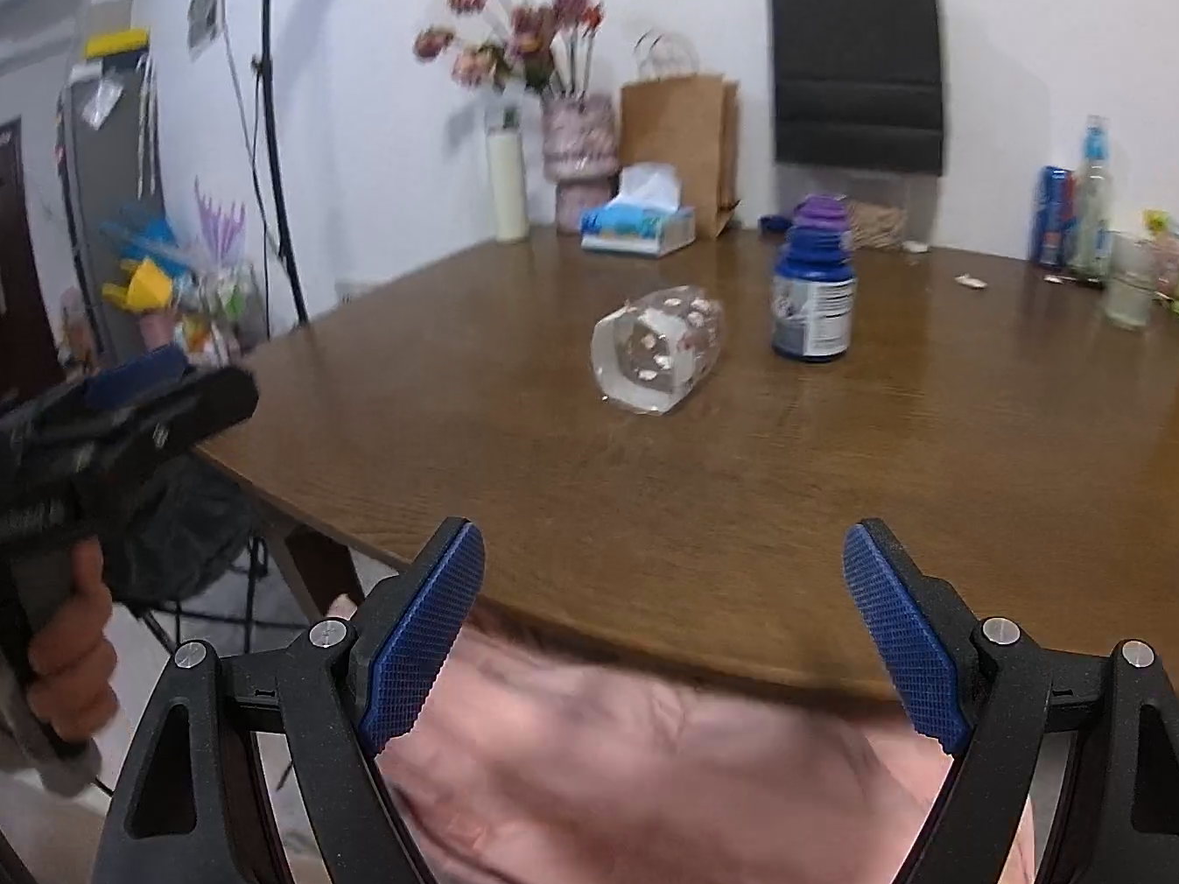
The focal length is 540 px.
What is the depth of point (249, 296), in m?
1.420
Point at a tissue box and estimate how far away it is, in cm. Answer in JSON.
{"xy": [621, 232], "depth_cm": 70.7}
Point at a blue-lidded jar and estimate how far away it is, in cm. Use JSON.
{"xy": [815, 284], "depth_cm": 37.3}
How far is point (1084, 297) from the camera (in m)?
0.553
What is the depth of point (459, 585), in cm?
9.4
